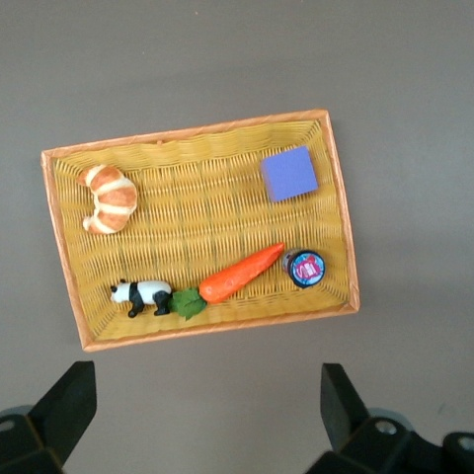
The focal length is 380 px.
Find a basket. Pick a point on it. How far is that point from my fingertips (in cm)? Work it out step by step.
Where the fingertips would meet: at (208, 385), depth ≈ 16.4 cm
Basket: at (205, 214), depth ≈ 57.8 cm
Forward = object depth - fingertip depth = 57.8 - 16.4 = 41.4 cm
Right of the fingertips ≈ -2.9 cm
Down from the fingertips ≈ -10.2 cm
Distance = √(forward² + right² + down²) = √(41.4² + (-2.9)² + (-10.2)²) = 42.7 cm
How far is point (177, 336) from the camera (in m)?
0.531
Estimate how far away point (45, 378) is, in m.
0.595
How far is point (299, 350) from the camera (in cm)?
59.7
